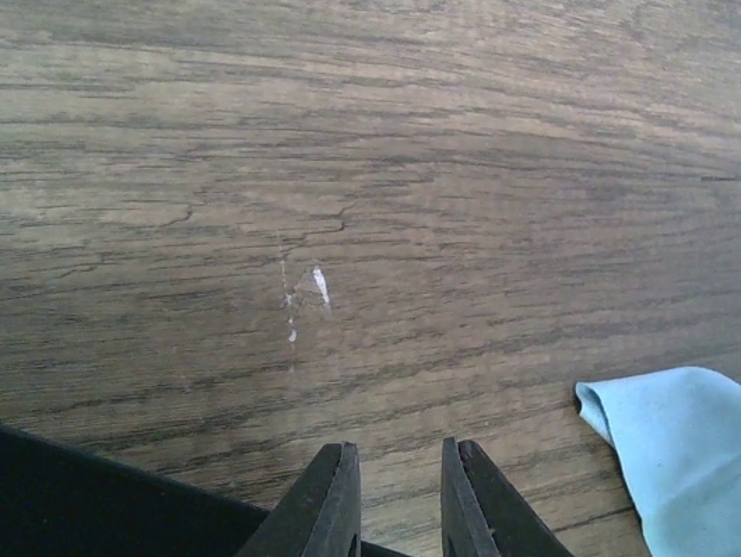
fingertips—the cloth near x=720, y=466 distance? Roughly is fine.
The Euclidean distance from the gripper fingertips to the cloth near x=720, y=466 is 14 centimeters.
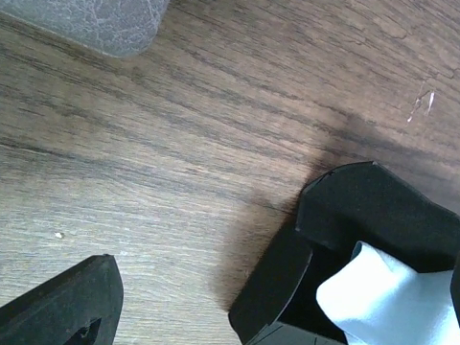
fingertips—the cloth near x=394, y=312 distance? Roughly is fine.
The Euclidean distance from the gripper fingertips to the cloth near x=394, y=312 is 12 centimeters.
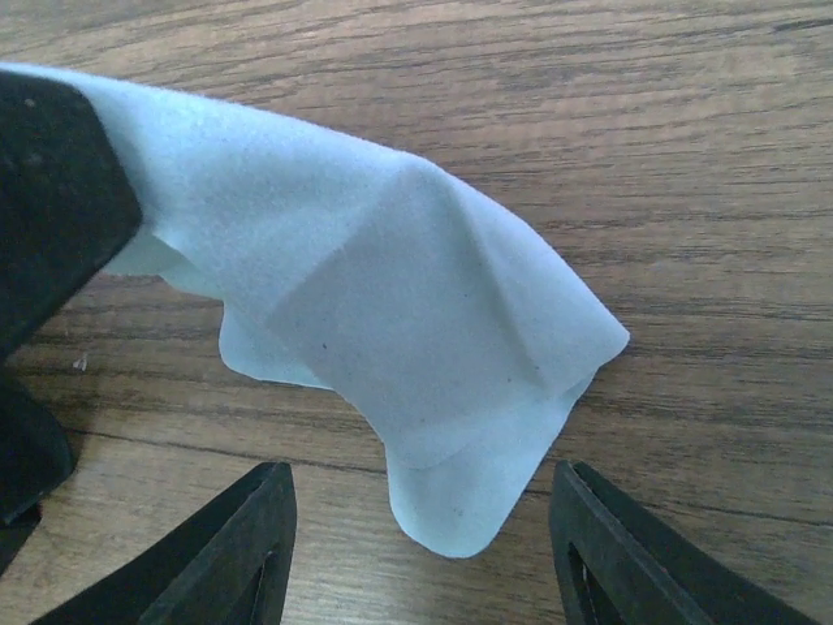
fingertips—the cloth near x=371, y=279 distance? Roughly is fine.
The Euclidean distance from the gripper fingertips to the cloth near x=371, y=279 is 4 centimeters.
